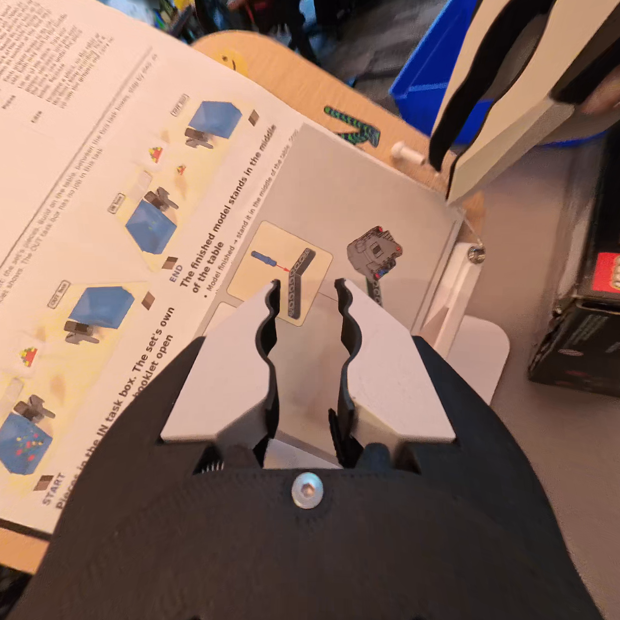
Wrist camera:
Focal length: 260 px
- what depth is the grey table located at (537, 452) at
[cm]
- about 24.5 cm
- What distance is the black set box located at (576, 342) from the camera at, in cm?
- about 15.4 cm
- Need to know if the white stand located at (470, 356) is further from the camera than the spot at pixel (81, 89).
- yes
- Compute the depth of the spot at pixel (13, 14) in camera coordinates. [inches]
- about 6.6 in
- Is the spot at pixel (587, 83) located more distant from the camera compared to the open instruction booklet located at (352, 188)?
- no
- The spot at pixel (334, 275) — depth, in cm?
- about 16.6 cm
